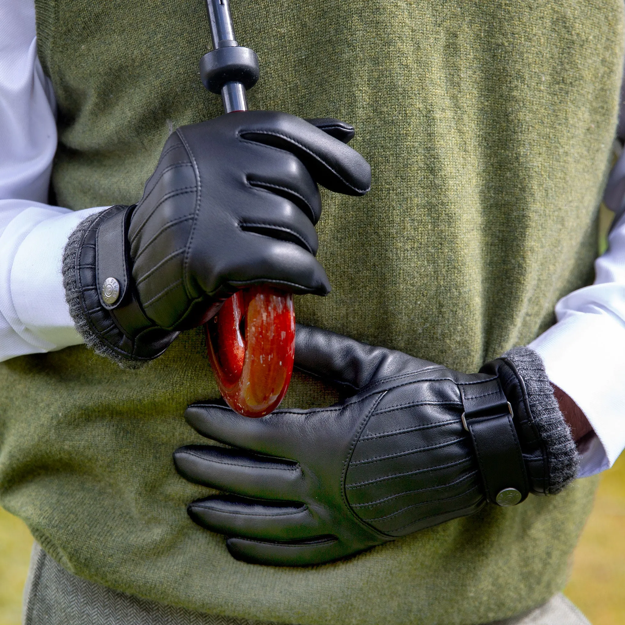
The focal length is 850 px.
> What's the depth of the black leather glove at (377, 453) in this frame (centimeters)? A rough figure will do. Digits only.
58
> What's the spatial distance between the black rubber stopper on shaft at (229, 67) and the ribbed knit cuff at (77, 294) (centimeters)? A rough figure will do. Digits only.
17
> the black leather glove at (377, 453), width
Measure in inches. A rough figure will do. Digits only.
6
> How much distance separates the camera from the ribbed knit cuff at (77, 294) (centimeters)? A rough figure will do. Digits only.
54
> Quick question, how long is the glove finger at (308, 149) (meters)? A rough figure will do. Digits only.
0.09
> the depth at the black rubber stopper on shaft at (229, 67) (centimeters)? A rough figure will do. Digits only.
49
